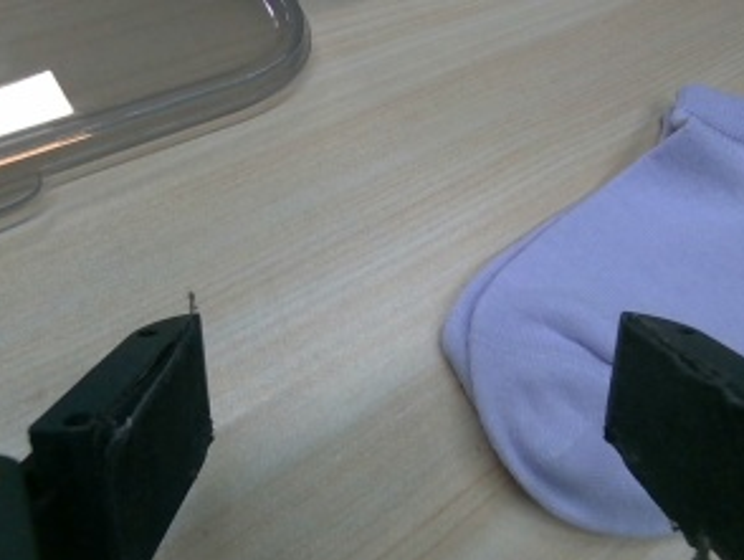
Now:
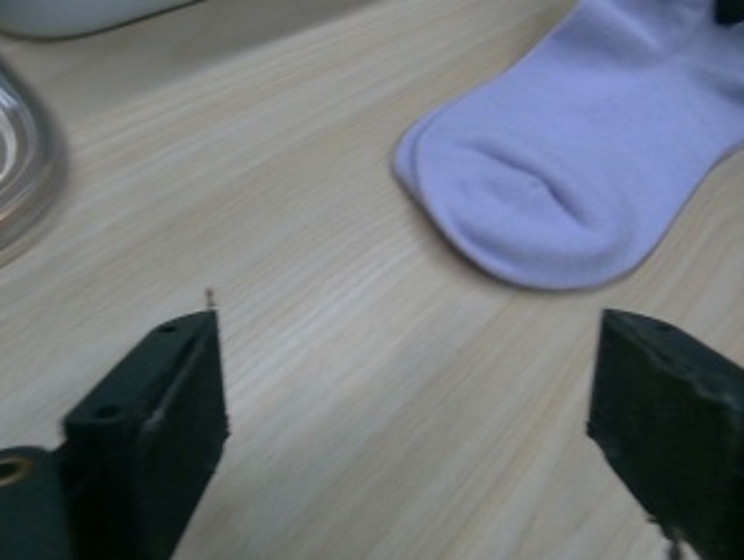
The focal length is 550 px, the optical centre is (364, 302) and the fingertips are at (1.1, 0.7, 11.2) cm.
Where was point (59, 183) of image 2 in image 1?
[304, 59]
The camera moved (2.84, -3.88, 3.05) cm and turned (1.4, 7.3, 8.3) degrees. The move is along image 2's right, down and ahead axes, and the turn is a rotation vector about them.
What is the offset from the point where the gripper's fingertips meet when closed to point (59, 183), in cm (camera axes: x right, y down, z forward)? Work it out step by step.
Match in image 1: (304, 59)
Lens distortion: small
Without the rotation = (304, 59) rotated by (-1.4, -7.3, -8.3) degrees = (198, 85)
Shift in x = 198 - 59 = 139 px
Pixels from centre = 198 - 364 = -166 px
Depth = (focal length * move right - pixels from centre * move ahead) / shift = (550 * 2.84 - (-166) * 3.05) / 139 = (1562 - (-506.3)) / 139 = 2068.3 / 139 = 14.9 cm
Right of the camera = (x - centre x) * depth / focal length = (59 - 364) * 14.9 / 550 = -8.3 cm
Down from the camera = (y - centre y) * depth / focal length = (183 - 302) * 14.9 / 550 = -3.2 cm
Offset = (right, down, depth) - fingertips = (-8.3, -3.2, 14.9) - (1.1, 0.7, 11.2) = (-9.4, -3.9, 3.7) cm
Between the fingers? no
